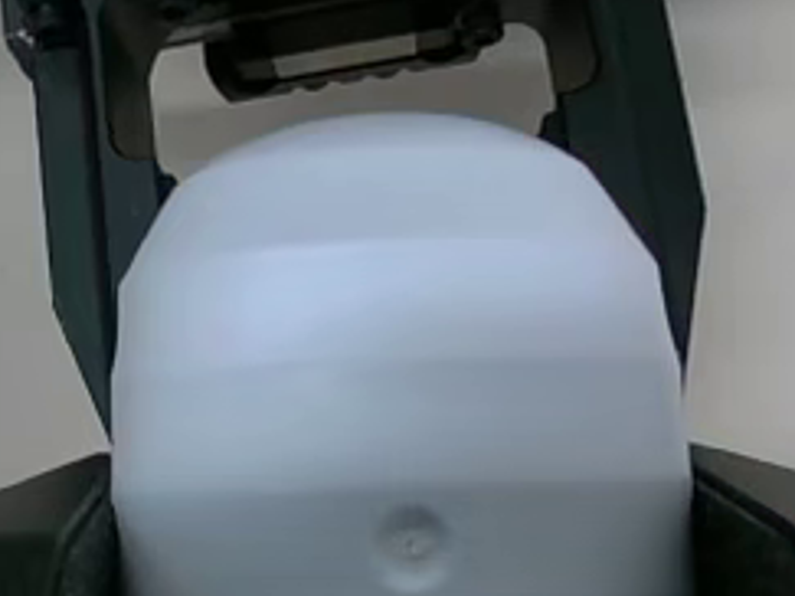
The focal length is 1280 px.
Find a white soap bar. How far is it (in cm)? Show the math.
Position in the image: (404, 463)
Edge pixels: (125, 555), (685, 555)
Size in pixels = 685 - 125 = 560 px
Real size ≈ 3.8 cm
Distance = focal length × real size / size in pixels = 1280 × 3.8 / 560 = 8.7 cm
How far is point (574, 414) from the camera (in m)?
0.08
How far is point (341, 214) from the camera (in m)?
0.09
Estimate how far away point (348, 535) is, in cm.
8.2
